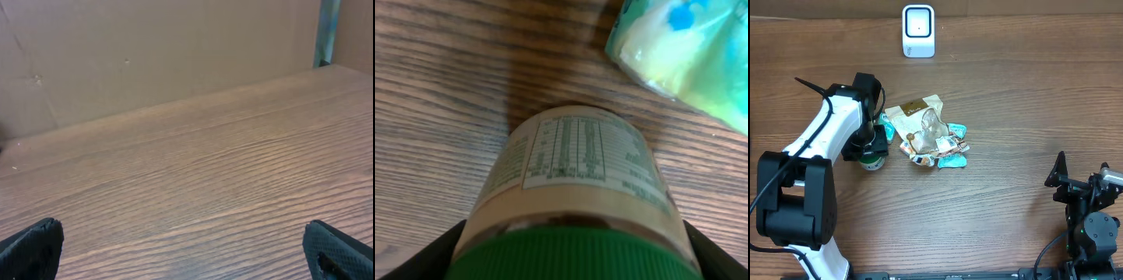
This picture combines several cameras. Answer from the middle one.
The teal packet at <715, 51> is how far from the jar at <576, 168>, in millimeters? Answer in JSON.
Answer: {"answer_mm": 44}
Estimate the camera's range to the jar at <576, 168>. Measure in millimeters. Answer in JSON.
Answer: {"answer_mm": 67}
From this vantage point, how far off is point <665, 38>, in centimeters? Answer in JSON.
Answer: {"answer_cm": 6.4}
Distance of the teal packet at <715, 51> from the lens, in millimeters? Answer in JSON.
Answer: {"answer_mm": 63}
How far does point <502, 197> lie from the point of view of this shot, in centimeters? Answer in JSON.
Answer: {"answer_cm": 6.4}
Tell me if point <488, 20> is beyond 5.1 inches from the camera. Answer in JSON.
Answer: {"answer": false}
